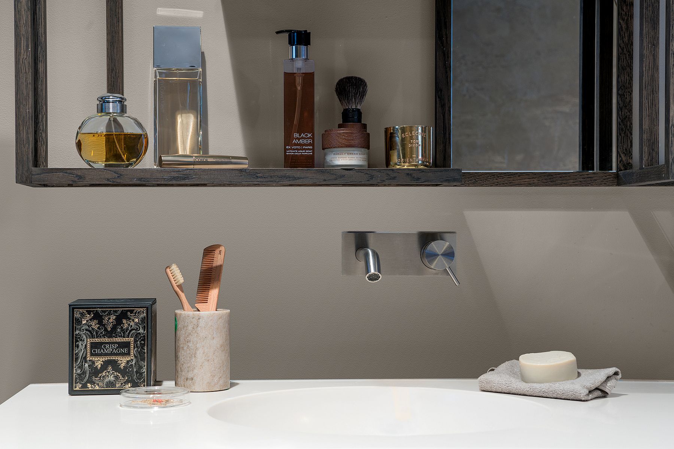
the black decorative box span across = 12.2 cm
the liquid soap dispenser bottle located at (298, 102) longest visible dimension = 18.8 cm
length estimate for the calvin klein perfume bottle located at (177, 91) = 17.3 cm
